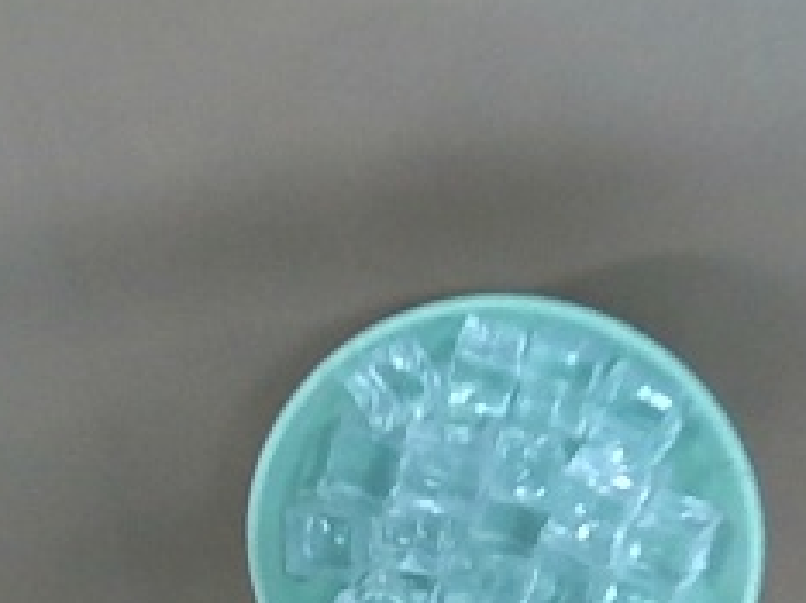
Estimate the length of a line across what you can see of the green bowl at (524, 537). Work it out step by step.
Real size ≈ 13.6 cm
Endpoints: (249, 537), (762, 537)
Size in pixels = 762 − 249 = 513 px
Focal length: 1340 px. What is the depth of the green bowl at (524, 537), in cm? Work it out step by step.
Distance = focal length × real size / size in pixels = 1340 × 13.6 / 513 = 35.5 cm
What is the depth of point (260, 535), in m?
0.35
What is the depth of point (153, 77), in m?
0.38
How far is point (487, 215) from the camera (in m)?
0.39
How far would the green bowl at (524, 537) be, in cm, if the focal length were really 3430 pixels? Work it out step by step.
Distance = focal length × real size / size in pixels = 3430 × 13.6 / 513 = 90.9 cm
